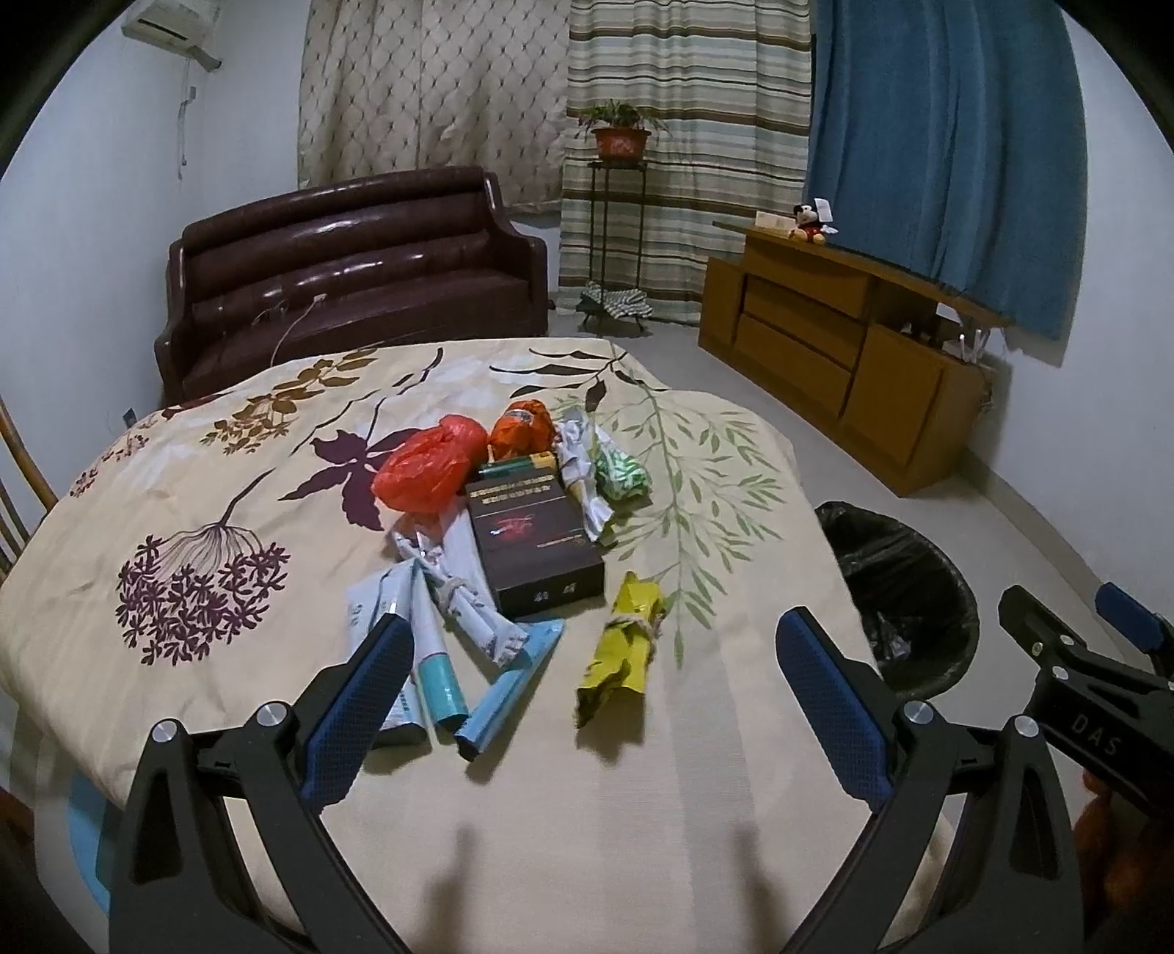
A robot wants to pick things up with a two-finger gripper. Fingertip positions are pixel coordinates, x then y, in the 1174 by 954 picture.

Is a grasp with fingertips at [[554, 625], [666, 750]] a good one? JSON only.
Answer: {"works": true}

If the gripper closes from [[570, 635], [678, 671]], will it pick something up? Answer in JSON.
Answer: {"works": true}

